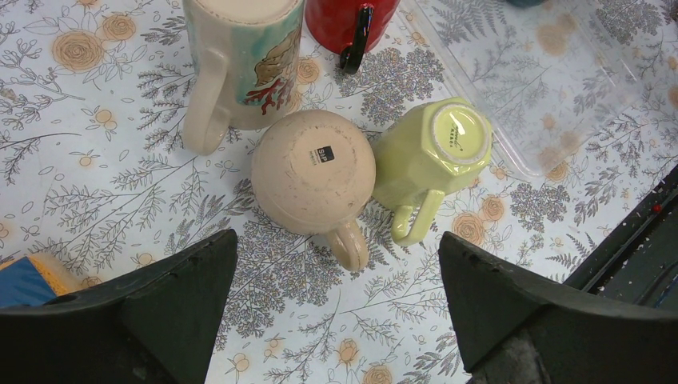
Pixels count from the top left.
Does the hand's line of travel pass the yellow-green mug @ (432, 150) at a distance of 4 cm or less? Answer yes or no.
no
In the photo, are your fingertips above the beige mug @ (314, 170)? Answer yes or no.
no
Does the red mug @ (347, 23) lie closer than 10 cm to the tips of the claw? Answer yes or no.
no
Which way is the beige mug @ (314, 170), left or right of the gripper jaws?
left
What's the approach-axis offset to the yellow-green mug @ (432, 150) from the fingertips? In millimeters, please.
101 mm
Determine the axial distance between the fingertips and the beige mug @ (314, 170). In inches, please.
3.5 in
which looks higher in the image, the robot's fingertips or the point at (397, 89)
the point at (397, 89)
